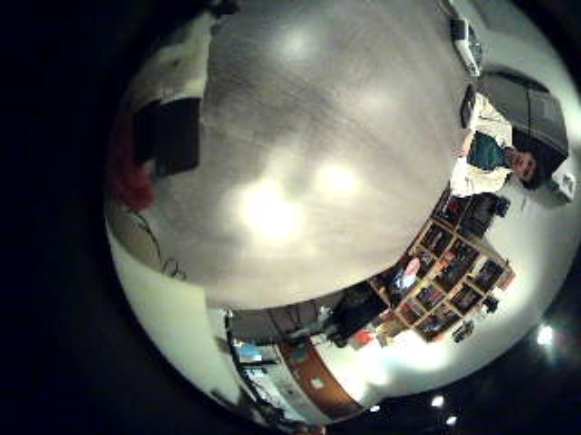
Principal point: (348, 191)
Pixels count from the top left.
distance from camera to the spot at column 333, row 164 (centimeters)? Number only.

15.0

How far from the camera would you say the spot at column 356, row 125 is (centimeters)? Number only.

14.5

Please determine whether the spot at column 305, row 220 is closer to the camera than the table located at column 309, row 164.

No.

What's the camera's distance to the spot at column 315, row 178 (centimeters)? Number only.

14.5

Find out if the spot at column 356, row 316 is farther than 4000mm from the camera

No.

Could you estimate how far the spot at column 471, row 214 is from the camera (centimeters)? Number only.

135.3

